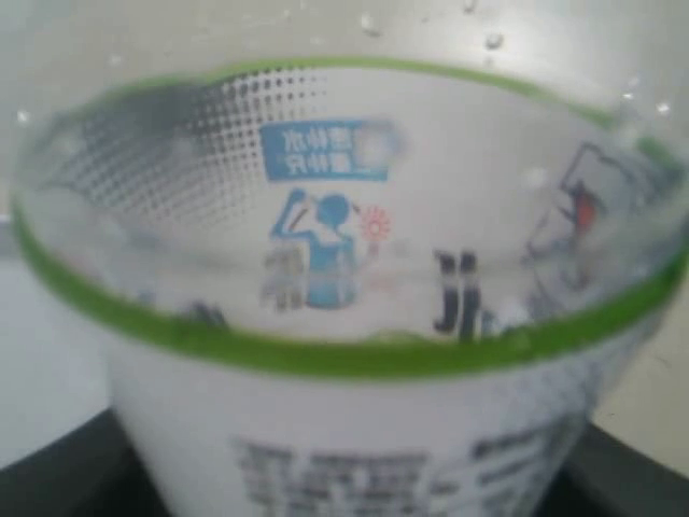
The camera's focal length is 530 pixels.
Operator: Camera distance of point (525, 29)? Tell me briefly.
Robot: Point (525, 29) has a depth from the camera of 37.6 cm.
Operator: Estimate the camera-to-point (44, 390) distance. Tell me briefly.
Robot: Seen from the camera, point (44, 390) lies at a depth of 20.4 cm.
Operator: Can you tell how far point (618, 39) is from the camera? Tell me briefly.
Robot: Relative to the camera, point (618, 39) sits at a depth of 35.7 cm.
